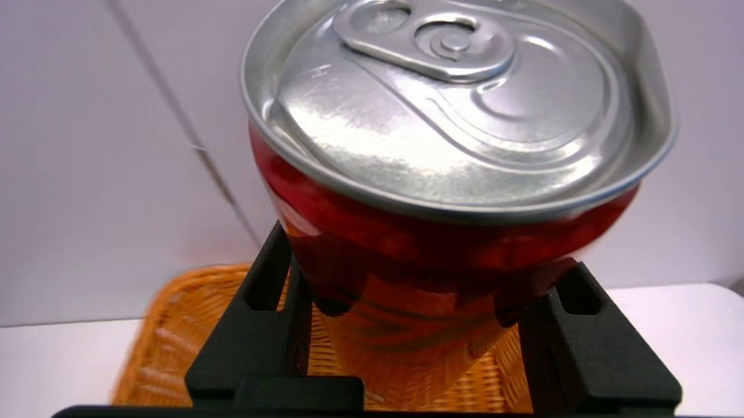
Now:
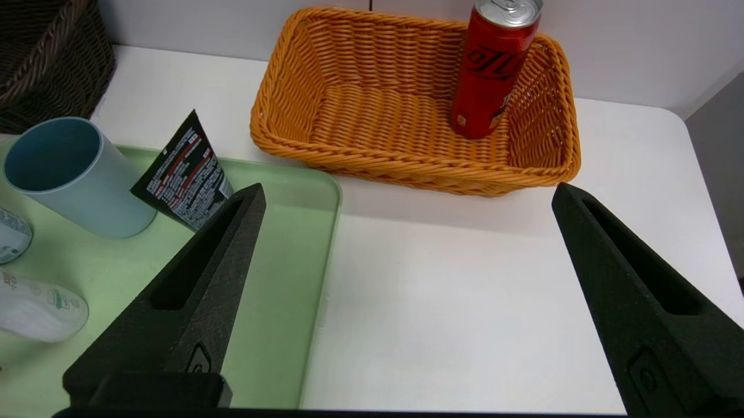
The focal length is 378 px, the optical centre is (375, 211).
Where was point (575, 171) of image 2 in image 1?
out of view
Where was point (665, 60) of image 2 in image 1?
[692, 241]
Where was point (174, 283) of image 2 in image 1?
on the gripper
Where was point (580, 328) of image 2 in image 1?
out of view
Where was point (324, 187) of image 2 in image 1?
out of view
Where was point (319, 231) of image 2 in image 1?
out of view
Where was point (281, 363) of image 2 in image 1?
out of view
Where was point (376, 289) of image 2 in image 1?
out of view
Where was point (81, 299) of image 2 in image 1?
out of view
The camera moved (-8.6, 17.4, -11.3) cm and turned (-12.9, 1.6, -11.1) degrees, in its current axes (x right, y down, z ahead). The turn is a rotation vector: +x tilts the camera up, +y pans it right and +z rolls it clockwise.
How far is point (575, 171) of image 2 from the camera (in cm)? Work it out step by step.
Same point in image 1: out of view, so can't triangulate
Estimated depth ≈ 32.3 cm
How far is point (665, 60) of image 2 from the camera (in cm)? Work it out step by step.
Same point in image 1: (692, 241)
Lens distortion: small
With the camera's turn undone = (692, 241) rotated by (12.9, -1.6, 11.1) degrees = (668, 214)
Shift in y = 214 − 60 = 154 px
Pixels from centre = 214 − 211 = 3 px
Depth = (focal length × move down − pixels from centre × move ahead) ÷ shift = (378 × 17.4 − 3 × (-11.3)) ÷ 154 = (6577.2 − (-33.9)) ÷ 154 = 6611.1 ÷ 154 = 42.9 cm
